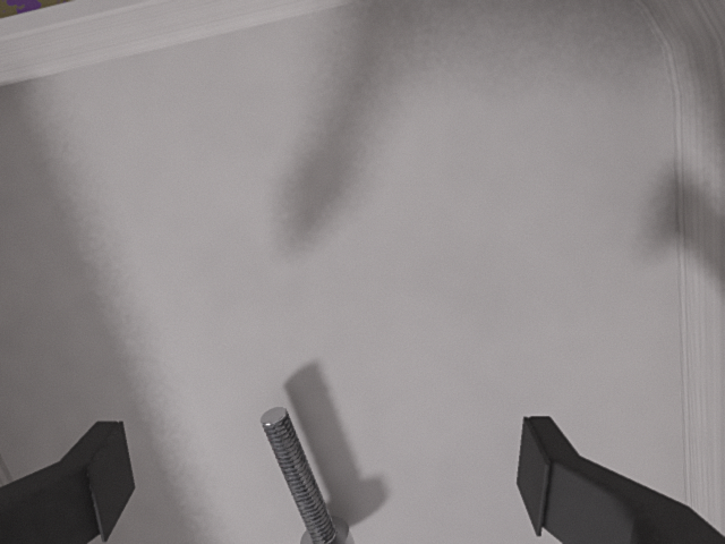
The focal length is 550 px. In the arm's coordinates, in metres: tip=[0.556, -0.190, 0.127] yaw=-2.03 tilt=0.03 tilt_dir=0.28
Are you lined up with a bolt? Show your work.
Bolt: pixel (303, 482)
Going straight down, the gripper lands at: (335, 366)
Error right in the picture ~ -0.011 m
Error up in the picture ~ -0.038 m
Picture right, in the arm's axes = (cos(yaw), sin(yaw)) = (cos(-2.03), sin(-2.03)) = (-0.443, -0.896)
Picture up, in the arm's axes = (-sin(yaw), cos(yaw)) = (0.896, -0.443)
Move = error right * picture right + error up * picture up = -0.011 * (-0.443, -0.896) + (-0.038) * (0.896, -0.443) = (-0.029, 0.027) m
Target = tip + move = (0.556, -0.190) + (-0.029, 0.027) = (0.527, -0.163) m
Length of the move = sqrt((-0.029)**2 + 0.027**2) = 0.040 m
Lined up (within 0.02 m)? 0.040 >= 0.02, so no
